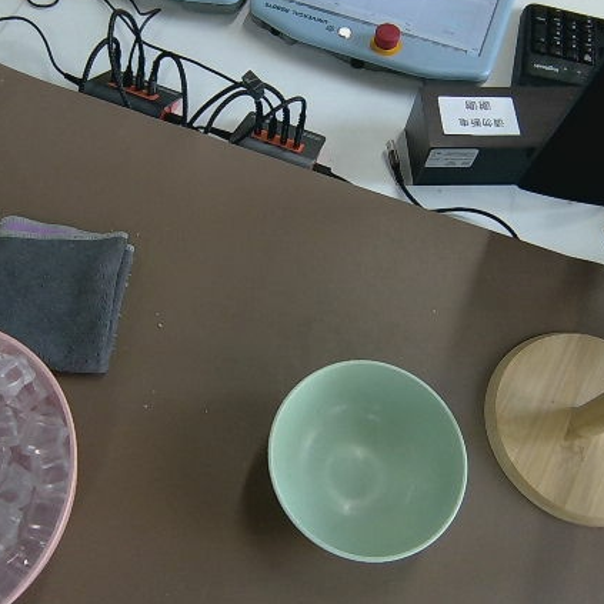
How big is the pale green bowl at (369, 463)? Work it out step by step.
True size ≈ 13.3 cm
Edge pixels: (367, 360), (367, 561)
Size in pixels = 561 − 360 = 201 px
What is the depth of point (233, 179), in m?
0.600
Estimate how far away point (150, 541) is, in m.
0.469
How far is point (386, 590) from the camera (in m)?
0.462
